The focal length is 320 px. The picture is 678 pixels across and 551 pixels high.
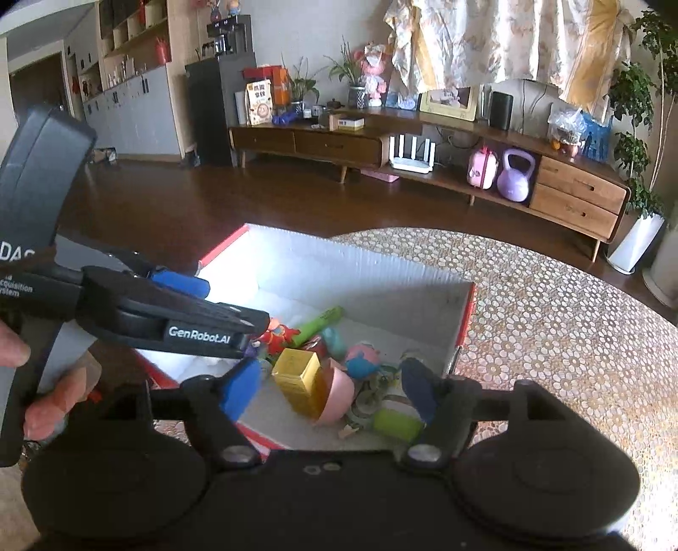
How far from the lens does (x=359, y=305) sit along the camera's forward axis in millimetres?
381

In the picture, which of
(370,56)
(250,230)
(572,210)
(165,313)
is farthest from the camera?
(370,56)

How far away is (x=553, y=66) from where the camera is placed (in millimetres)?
960

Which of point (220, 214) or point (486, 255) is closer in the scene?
point (486, 255)

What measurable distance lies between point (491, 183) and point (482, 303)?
132.2 cm

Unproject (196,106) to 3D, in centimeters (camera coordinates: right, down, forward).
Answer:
(-109.3, -146.1, 204.6)

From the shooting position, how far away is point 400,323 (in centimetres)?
36.7

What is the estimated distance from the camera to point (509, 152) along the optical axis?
1.315 metres

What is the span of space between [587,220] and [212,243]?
6.366 ft

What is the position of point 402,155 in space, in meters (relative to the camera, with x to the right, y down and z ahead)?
(0.411, -0.792, 1.732)

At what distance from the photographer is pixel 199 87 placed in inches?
75.15

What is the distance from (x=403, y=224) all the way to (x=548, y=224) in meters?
0.938

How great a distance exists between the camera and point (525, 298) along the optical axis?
1.391 feet

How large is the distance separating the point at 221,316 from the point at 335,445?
0.634 ft

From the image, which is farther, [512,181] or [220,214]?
[220,214]

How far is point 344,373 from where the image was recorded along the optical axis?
27.3 cm

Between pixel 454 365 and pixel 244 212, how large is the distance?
1.696 m

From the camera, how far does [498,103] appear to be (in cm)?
132.6

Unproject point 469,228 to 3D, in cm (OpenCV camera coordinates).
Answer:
(71.1, -31.7, 151.9)

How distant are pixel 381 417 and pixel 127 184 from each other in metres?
3.065

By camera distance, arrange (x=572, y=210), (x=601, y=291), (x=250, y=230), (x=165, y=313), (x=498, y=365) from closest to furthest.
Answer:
(x=165, y=313) → (x=498, y=365) → (x=250, y=230) → (x=601, y=291) → (x=572, y=210)

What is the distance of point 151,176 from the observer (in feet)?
7.877

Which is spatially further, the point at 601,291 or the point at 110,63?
the point at 110,63
